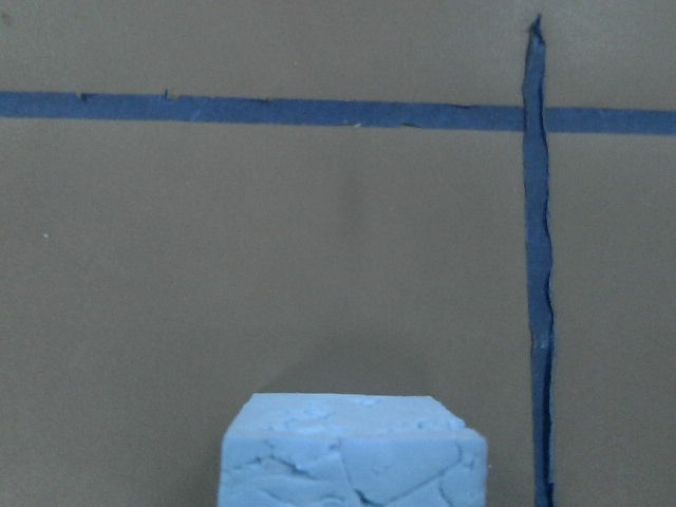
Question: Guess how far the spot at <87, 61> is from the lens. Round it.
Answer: Measured from the camera, the spot at <87, 61> is 18 centimeters away.

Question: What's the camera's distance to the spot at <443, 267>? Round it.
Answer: Looking through the camera, the spot at <443, 267> is about 18 centimeters away.

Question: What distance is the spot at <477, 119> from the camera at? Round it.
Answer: The camera is separated from the spot at <477, 119> by 18 centimeters.

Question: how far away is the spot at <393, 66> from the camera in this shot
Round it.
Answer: The camera sees the spot at <393, 66> at a depth of 18 centimeters.

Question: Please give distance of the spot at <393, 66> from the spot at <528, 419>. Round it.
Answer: Measured point to point, the spot at <393, 66> and the spot at <528, 419> are 14 centimeters apart.

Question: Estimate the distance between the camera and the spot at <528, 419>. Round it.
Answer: Measured from the camera, the spot at <528, 419> is 17 centimeters away.

